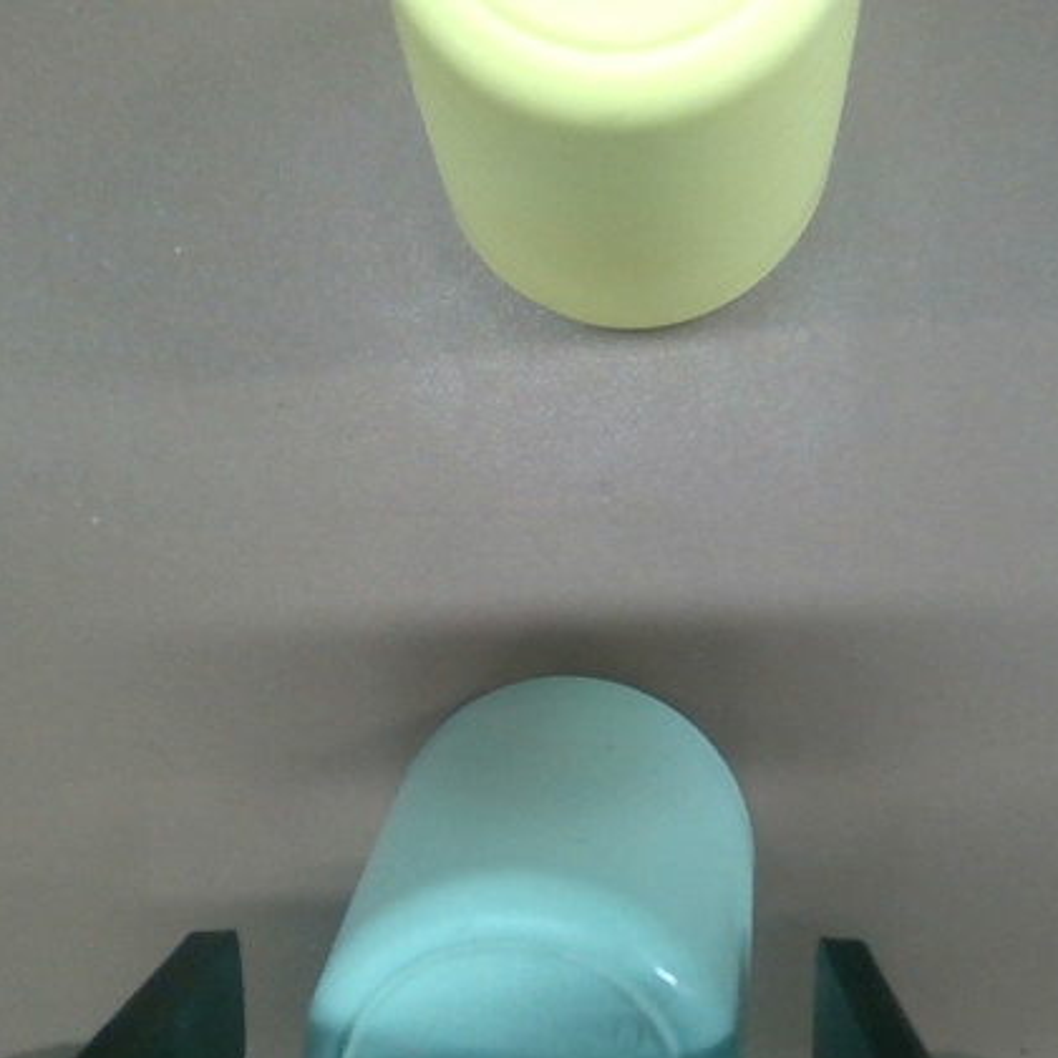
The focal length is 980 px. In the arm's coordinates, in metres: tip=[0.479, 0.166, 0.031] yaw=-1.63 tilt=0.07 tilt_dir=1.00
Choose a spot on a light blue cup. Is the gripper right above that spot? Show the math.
Light blue cup: at (527, 1006)
Spot straight below the gripper: (539, 963)
Offset right in the image ≈ 0.004 m
Offset up in the image ≈ 0.015 m (measured parallel to the ground, though from here the point appears below the landing spot)
Image right, in the arm's axes = (cos(yaw), sin(yaw)) = (cos(-1.63), sin(-1.63)) = (-0.059, -0.998)
Image up, in the arm's axes = (-sin(yaw), cos(yaw)) = (0.998, -0.059)
Move = offset right · image right + offset up · image up = 0.004 · (-0.059, -0.998) + 0.015 · (0.998, -0.059) = (0.015, -0.005) m
Target = tip + move = (0.479, 0.166) + (0.015, -0.005) = (0.494, 0.161) m
Distance to move = √(0.015² + (-0.005)²) = 0.016 m
Lined up (within 0.02 m)? 0.016 < 0.02, so yes
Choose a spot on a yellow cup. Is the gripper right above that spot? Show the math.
Yellow cup: at (633, 149)
Spot straight below the gripper: (539, 963)
Offset right in the image ≈ 0.018 m
Offset up in the image ≈ 0.119 m
Image right, in the arm's axes = (cos(yaw), sin(yaw)) = (cos(-1.63), sin(-1.63)) = (-0.059, -0.998)
Image up, in the arm's axes = (-sin(yaw), cos(yaw)) = (0.998, -0.059)
Move = offset right · image right + offset up · image up = 0.018 · (-0.059, -0.998) + 0.119 · (0.998, -0.059) = (0.118, -0.025) m
Target = tip + move = (0.479, 0.166) + (0.118, -0.025) = (0.597, 0.141) m
Distance to move = √(0.118² + (-0.025)²) = 0.121 m
Lined up (within 0.02 m)? 0.121 ≥ 0.02, so no
